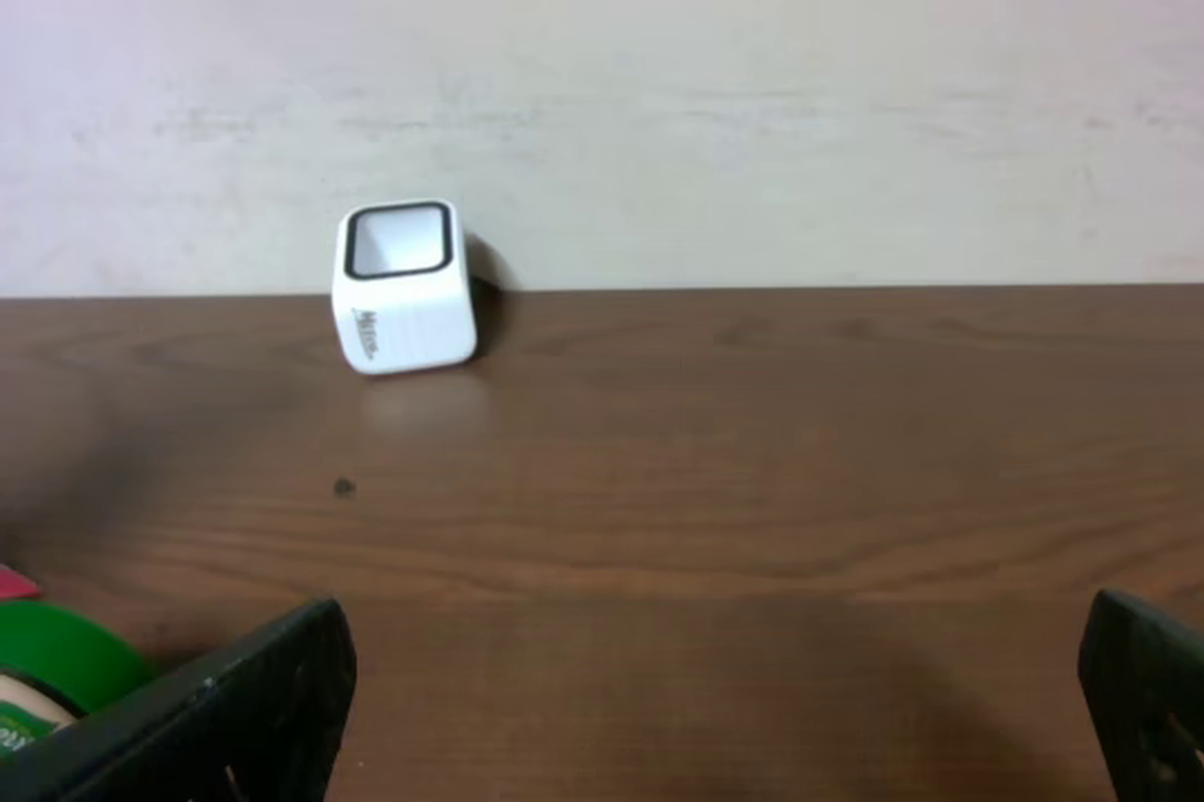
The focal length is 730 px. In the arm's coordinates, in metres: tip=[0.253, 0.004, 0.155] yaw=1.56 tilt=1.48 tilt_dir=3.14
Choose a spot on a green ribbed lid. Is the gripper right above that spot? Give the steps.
Green ribbed lid: pixel (61, 649)
Going straight down, the gripper lands: below the image
Error right in the image ≈ -0.213 m
Error up in the image ≈ 0.094 m
Image right, in the arm's axes = (cos(yaw), sin(yaw)) = (cos(1.56), sin(1.56)) = (0.011, 1.000)
Image up, in the arm's axes = (-sin(yaw), cos(yaw)) = (-1.000, 0.011)
Move = error right · image right + error up · image up = -0.213 · (0.011, 1.000) + 0.094 · (-1.000, 0.011) = (-0.096, -0.212) m
New position = tip + move = (0.253, 0.004) + (-0.096, -0.212) = (0.157, -0.208) m
Length of the move = √((-0.096)² + (-0.212)²) = 0.233 m
Lined up (within 0.02 m)? 0.233 ≥ 0.02, so no
